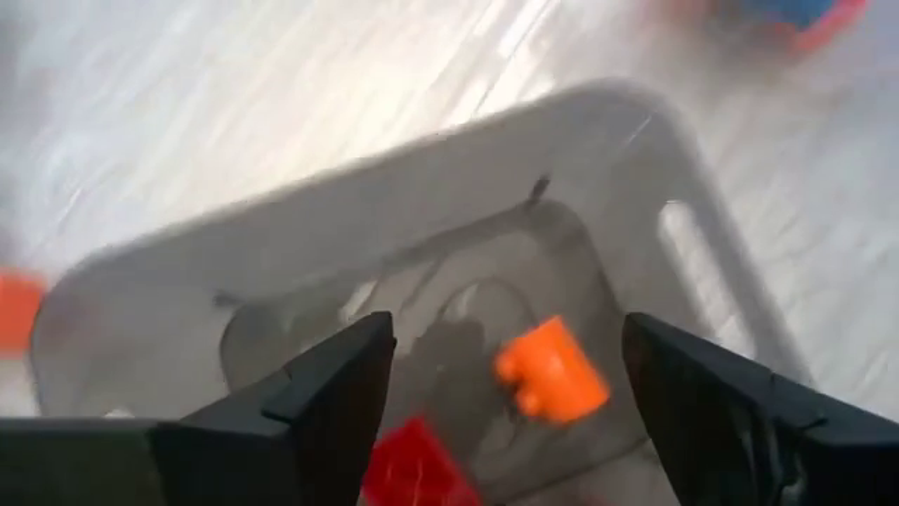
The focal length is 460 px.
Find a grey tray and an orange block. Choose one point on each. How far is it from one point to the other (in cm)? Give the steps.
Grey tray: at (353, 226), depth: about 21.4 cm
Orange block: at (551, 368), depth: about 15.4 cm
Gap in the image plane: about 9.6 cm
Depth gap = 21.4 - 15.4 = 6.0 cm
Total distance = sqrt(gap in the image plane^2 + depth gap^2) = sqrt(9.6^2 + 6.0^2) = 11.3 cm
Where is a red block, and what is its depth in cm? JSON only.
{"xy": [417, 461], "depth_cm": 17.1}
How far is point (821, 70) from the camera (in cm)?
23.6
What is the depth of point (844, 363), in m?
0.208
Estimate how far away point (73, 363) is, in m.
0.199
